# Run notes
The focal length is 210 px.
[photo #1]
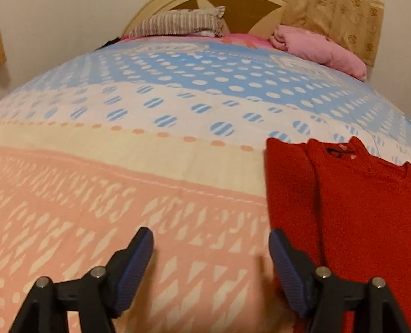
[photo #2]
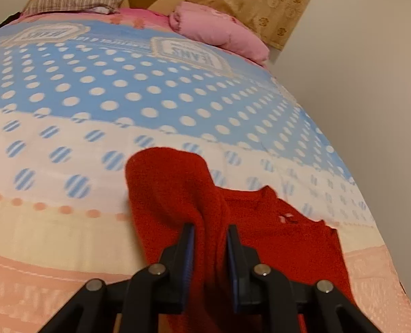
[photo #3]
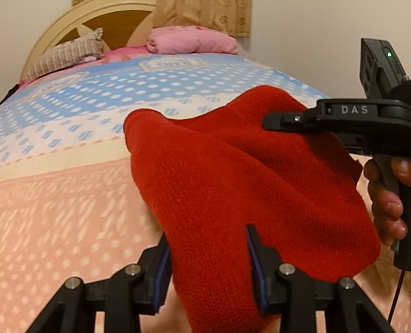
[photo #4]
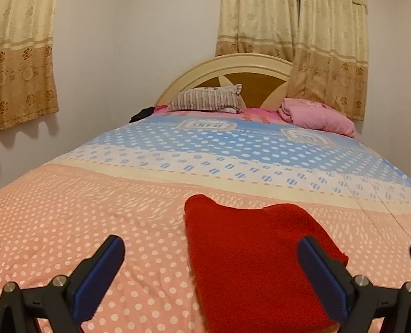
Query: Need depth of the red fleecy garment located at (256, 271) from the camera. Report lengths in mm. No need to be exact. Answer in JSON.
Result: {"answer_mm": 223}
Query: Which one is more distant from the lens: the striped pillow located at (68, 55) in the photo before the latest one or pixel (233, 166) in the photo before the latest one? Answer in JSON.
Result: {"answer": "striped pillow located at (68, 55) in the photo before the latest one"}
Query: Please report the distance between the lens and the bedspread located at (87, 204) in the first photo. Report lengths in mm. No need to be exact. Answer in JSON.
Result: {"answer_mm": 159}
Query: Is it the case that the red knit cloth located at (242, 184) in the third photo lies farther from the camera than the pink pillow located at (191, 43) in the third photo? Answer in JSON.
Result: {"answer": false}
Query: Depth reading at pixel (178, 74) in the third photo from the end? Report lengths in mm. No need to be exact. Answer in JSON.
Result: {"answer_mm": 509}
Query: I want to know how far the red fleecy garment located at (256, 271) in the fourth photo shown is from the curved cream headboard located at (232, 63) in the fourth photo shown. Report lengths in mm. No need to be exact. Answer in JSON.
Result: {"answer_mm": 1886}
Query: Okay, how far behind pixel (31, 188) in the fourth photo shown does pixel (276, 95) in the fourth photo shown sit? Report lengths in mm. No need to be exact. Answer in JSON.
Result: {"answer_mm": 1306}
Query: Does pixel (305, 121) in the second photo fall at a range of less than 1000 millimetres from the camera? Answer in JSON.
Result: {"answer": true}
